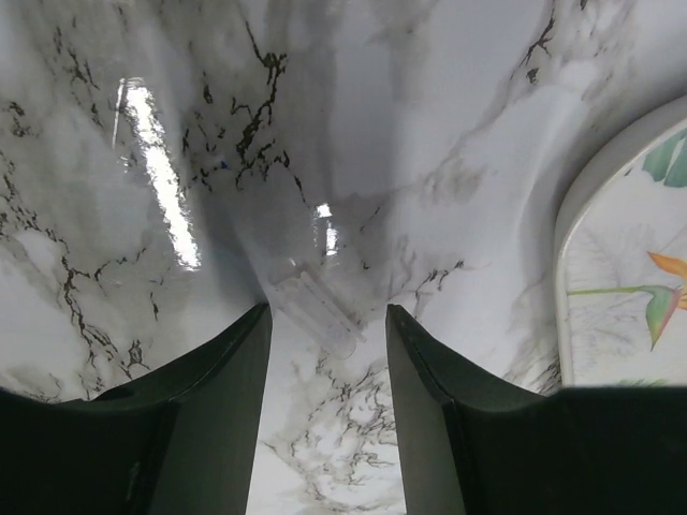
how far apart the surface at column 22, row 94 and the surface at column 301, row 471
About 22.9cm.
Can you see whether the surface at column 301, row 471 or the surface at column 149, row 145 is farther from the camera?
I think the surface at column 301, row 471.
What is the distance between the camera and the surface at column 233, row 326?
Maybe 11.9cm.
